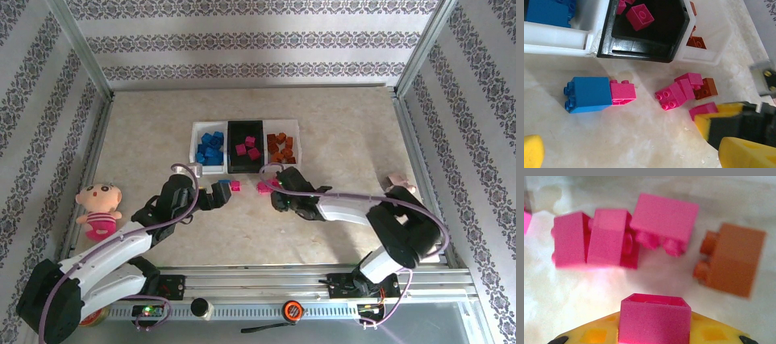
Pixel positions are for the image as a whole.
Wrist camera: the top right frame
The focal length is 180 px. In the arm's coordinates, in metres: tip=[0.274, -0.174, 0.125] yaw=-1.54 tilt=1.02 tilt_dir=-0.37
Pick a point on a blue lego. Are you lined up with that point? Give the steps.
Blue lego: at (589, 93)
Where the gripper would land, going straight down: (571, 154)
Offset right in the image ~ 0.000 m
Offset up in the image ~ 0.056 m
Image right, in the arm's axes = (cos(yaw), sin(yaw)) = (cos(-1.54), sin(-1.54)) = (0.031, -1.000)
Image up, in the arm's axes = (-sin(yaw), cos(yaw)) = (1.000, 0.031)
Move = offset right * image right + offset up * image up = 0.000 * (0.031, -1.000) + 0.056 * (1.000, 0.031) = (0.056, 0.002) m
Goal = tip + move = (0.274, -0.174) + (0.056, 0.002) = (0.330, -0.172) m
Distance to move = sqrt(0.056**2 + 0.002**2) = 0.056 m
Lined up (within 0.02 m)? 0.056 >= 0.02, so no
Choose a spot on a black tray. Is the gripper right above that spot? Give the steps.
Black tray: at (641, 54)
Where the gripper would land, going straight down: (571, 154)
Offset right in the image ~ 0.063 m
Offset up in the image ~ 0.123 m
Image right, in the arm's axes = (cos(yaw), sin(yaw)) = (cos(-1.54), sin(-1.54)) = (0.031, -1.000)
Image up, in the arm's axes = (-sin(yaw), cos(yaw)) = (1.000, 0.031)
Move = offset right * image right + offset up * image up = 0.063 * (0.031, -1.000) + 0.123 * (1.000, 0.031) = (0.125, -0.059) m
Goal = tip + move = (0.274, -0.174) + (0.125, -0.059) = (0.399, -0.233) m
Distance to move = sqrt(0.125**2 + (-0.059)**2) = 0.138 m
Lined up (within 0.02 m)? 0.138 >= 0.02, so no
